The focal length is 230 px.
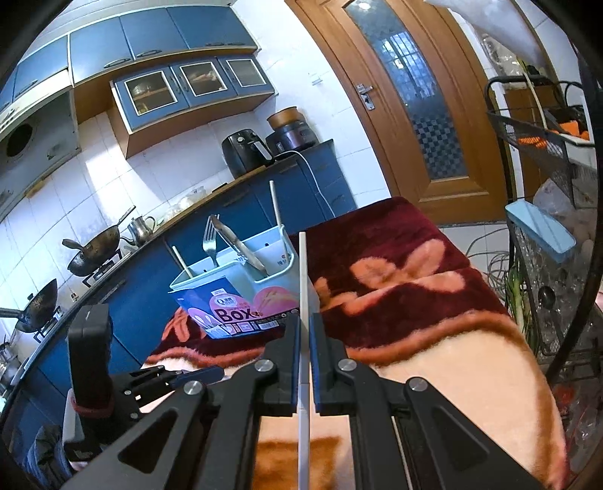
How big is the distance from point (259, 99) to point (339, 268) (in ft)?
5.34

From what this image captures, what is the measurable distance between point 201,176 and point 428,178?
1.44 m

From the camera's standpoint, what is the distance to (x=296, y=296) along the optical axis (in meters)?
0.28

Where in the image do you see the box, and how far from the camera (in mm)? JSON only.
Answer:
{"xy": [234, 302], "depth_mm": 274}

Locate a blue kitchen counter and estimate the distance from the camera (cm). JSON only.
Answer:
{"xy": [241, 204], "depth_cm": 98.8}

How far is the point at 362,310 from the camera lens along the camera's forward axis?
24.9cm

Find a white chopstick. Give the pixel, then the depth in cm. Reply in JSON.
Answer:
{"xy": [302, 271], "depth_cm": 14.3}

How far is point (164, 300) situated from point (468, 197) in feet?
5.39

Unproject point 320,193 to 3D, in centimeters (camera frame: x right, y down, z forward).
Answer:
(11.4, -41.6, 136.8)

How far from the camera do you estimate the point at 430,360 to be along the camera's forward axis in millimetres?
158

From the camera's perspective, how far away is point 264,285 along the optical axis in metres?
0.27

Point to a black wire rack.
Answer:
[543, 151]

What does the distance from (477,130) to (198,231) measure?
4.915 ft

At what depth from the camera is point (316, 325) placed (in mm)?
107

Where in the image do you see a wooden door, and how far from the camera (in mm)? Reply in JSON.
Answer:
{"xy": [411, 113], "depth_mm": 1027}

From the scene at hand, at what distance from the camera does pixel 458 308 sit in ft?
0.60

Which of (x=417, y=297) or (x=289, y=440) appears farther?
(x=417, y=297)

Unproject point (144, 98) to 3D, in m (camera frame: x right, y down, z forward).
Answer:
(-0.821, -0.850, 0.757)

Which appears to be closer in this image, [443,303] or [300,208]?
[443,303]

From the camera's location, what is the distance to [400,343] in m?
0.19

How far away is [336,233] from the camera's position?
0.47 metres

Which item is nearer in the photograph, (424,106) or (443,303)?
(443,303)

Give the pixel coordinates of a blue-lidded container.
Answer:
(543,230)
